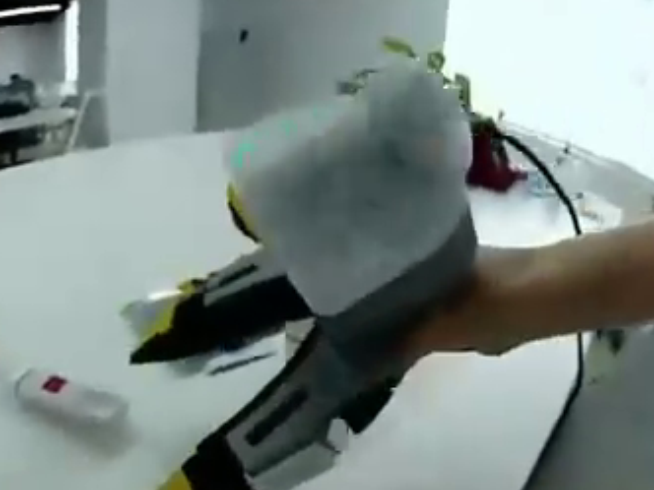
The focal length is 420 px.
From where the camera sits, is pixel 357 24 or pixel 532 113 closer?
pixel 532 113

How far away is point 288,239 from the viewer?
119mm

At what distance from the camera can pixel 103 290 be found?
0.382m

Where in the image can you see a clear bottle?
(69, 398)

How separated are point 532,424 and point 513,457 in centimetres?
4.8

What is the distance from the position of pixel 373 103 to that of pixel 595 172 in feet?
7.443

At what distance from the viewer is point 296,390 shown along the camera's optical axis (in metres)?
0.146

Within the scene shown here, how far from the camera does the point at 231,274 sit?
209 mm

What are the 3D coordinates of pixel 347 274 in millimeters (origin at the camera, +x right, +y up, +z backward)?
(6, -9, -125)

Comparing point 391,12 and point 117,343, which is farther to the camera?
point 391,12

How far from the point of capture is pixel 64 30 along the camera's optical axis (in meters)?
4.527

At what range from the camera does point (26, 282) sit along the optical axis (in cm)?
37.5

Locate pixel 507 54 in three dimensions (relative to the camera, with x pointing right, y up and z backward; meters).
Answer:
(1.083, 1.159, -2.122)

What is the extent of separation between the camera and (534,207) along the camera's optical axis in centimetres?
101.5

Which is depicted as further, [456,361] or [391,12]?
[391,12]

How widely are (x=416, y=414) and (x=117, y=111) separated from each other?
9.526 feet

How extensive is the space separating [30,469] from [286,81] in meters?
3.234

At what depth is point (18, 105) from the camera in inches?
87.98

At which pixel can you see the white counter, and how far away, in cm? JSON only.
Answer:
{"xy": [18, 266], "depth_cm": 40.5}
